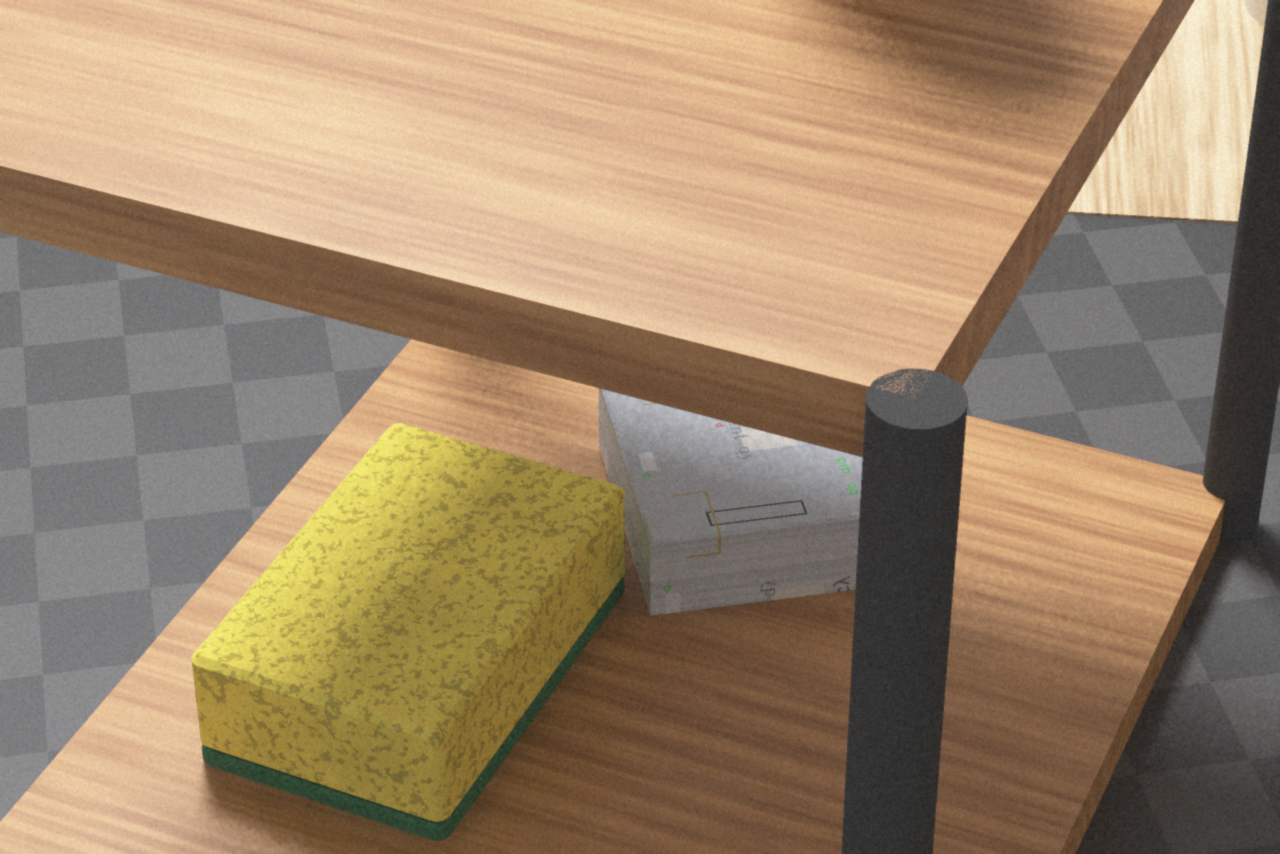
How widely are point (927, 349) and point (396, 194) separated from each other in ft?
0.37

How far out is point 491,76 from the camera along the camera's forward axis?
652mm

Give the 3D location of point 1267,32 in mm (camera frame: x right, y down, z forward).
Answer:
(168, -106, 850)

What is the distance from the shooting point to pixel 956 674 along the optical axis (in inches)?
34.55

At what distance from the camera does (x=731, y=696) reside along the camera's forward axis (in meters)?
0.87

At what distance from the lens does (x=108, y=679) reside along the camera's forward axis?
2.954ft

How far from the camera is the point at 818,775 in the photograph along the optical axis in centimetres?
84.5

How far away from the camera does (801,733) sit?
33.80 inches

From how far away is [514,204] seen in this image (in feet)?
2.02

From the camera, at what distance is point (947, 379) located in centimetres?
56.8

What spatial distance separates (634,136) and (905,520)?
0.361ft

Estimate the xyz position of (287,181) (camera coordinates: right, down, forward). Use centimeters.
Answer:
(-6.9, -4.8, 62.1)

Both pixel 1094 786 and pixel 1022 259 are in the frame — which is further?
pixel 1094 786

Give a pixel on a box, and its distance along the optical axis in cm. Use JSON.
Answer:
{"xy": [728, 508], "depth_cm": 89.2}

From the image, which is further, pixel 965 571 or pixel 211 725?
pixel 965 571

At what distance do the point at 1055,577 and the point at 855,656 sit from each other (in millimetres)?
323

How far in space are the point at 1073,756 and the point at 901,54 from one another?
0.26 meters

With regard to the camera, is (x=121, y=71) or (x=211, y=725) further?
(x=211, y=725)
